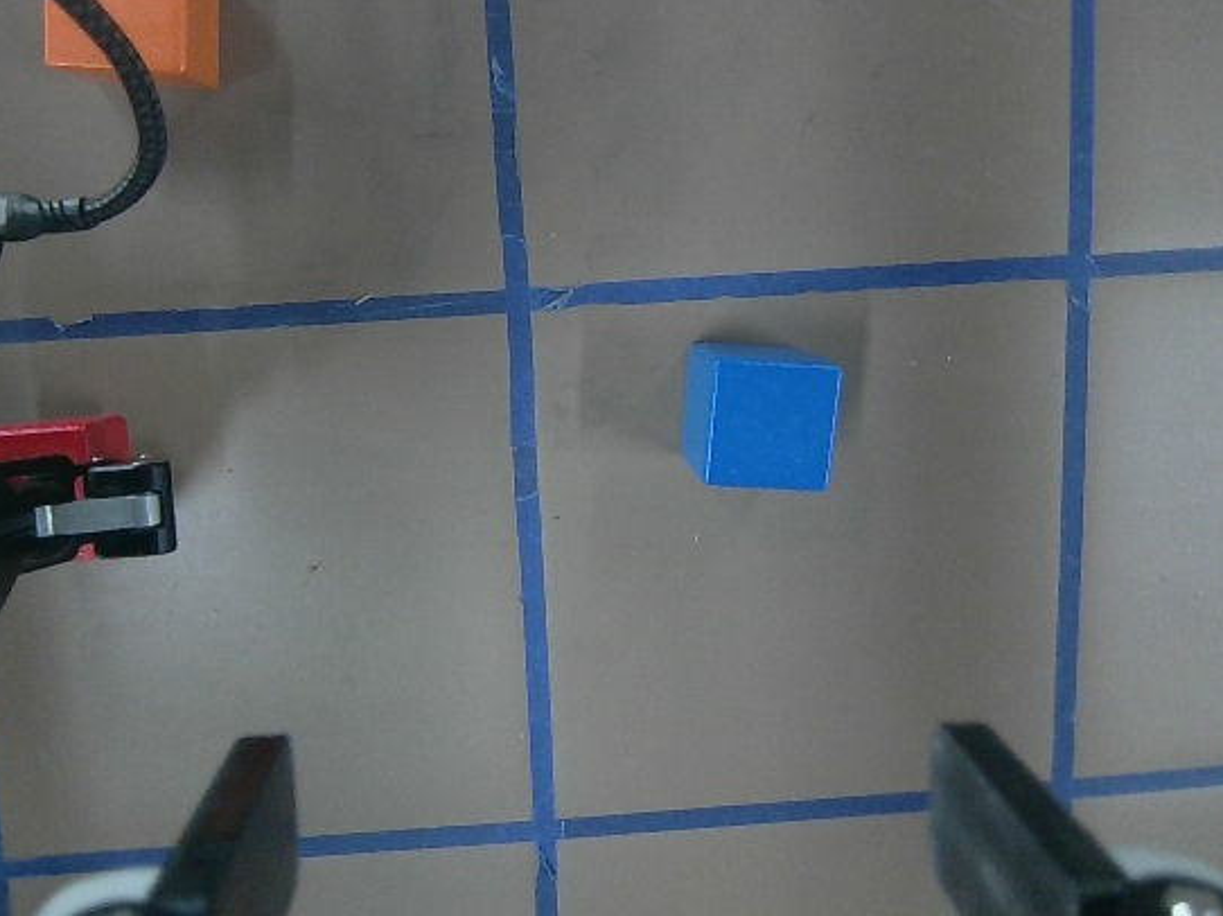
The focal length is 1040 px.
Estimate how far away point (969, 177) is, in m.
0.43
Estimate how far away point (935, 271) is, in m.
0.44
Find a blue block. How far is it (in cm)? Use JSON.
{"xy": [761, 407], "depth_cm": 39.1}
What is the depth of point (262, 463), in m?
0.44
